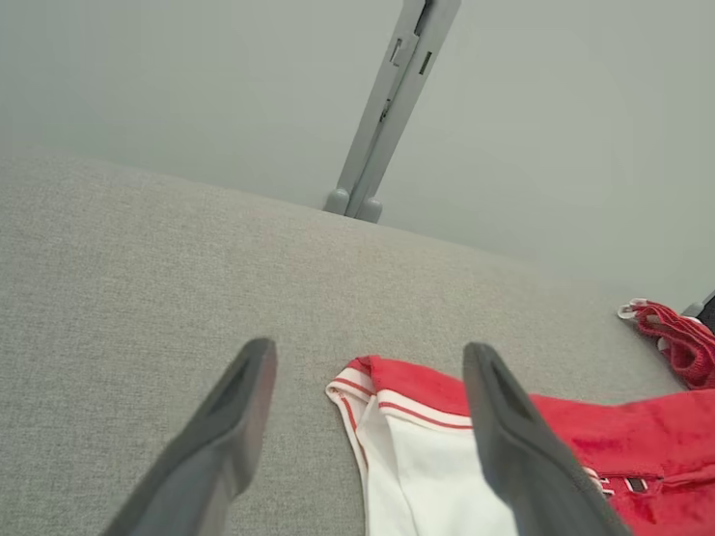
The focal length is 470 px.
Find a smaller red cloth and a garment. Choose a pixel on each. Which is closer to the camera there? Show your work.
Smaller red cloth: pixel (713, 362), depth ≈ 46.4 cm
Garment: pixel (713, 497), depth ≈ 33.8 cm
Compare the depths: 33.8 < 46.4
Closer to the camera: garment
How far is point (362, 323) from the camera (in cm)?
35.6
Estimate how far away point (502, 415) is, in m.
0.083
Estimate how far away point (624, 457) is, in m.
0.346
